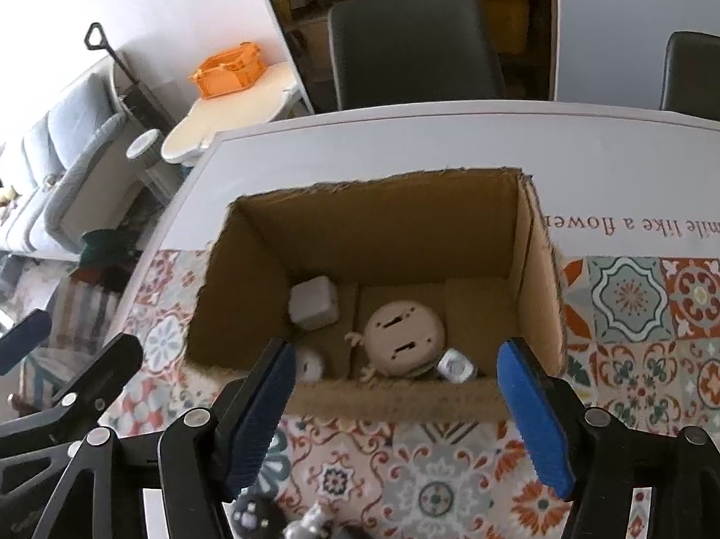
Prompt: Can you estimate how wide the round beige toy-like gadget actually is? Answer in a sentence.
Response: To grasp the round beige toy-like gadget, the gripper must open about 7.6 centimeters.

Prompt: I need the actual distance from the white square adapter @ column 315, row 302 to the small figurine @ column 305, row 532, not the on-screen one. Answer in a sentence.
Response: The small figurine lies at a distance from the white square adapter of about 21.7 centimeters.

